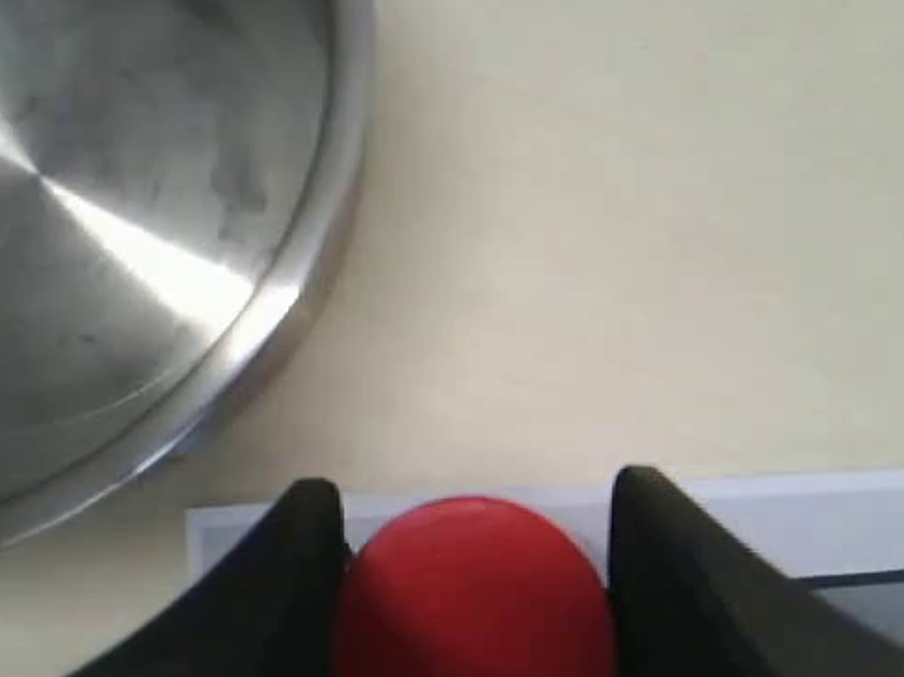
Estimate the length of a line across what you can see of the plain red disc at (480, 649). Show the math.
True size ~ 3.1 cm
Endpoints: (333, 649), (614, 649)
Size in the image = 614 - 333 = 281 px
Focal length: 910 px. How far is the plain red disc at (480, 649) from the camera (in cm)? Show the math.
Distance from the camera = focal length * true size / size in the image = 910 * 3.1 / 281 = 10.0 cm
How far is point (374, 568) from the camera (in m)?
0.103
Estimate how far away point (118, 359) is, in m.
0.203
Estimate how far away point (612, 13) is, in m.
0.205
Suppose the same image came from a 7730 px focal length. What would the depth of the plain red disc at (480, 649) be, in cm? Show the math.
Distance from the camera = focal length * true size / size in the image = 7730 * 3.1 / 281 = 85.3 cm
